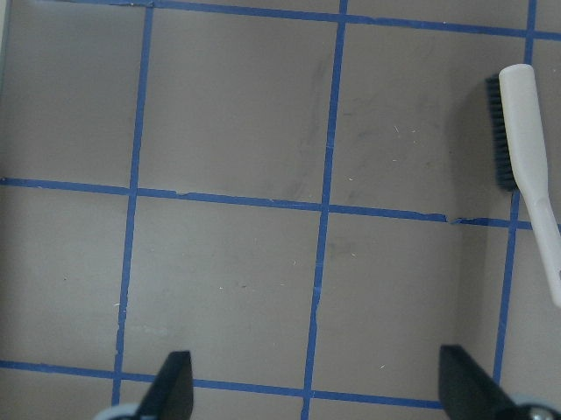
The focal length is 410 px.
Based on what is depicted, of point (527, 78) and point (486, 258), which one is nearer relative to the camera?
point (527, 78)

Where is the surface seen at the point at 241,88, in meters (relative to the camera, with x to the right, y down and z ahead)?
(-0.050, -0.153, 0.507)

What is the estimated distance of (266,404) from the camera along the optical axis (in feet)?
1.70

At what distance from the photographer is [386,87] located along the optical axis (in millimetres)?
504

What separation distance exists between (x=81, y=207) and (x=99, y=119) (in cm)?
11.4

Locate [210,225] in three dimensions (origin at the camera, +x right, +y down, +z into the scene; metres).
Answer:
(-0.089, 0.017, 0.513)

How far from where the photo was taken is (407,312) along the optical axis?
0.51m

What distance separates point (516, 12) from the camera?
497mm

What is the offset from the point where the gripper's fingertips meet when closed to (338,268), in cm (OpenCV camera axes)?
(6.0, 1.4, 35.2)

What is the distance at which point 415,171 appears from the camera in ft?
1.66

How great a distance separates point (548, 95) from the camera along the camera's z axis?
19.68 inches

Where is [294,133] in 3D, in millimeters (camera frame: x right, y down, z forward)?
(15, -98, 508)

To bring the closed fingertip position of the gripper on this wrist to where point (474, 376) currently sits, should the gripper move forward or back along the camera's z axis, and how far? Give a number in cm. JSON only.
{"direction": "back", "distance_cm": 4.0}

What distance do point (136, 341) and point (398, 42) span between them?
501 mm

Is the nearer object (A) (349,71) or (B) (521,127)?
(B) (521,127)

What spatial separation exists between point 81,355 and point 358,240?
38.3cm

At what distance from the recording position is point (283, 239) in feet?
1.68

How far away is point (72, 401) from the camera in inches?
20.62

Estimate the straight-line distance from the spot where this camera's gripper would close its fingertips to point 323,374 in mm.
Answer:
388

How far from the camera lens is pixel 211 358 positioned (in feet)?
1.70

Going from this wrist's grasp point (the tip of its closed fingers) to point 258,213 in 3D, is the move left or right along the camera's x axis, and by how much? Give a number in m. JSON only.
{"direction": "left", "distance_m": 0.042}

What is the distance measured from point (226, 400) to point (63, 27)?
516 mm

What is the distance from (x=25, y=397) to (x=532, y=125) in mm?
704

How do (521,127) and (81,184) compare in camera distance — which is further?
(81,184)

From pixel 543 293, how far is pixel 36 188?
65.3cm
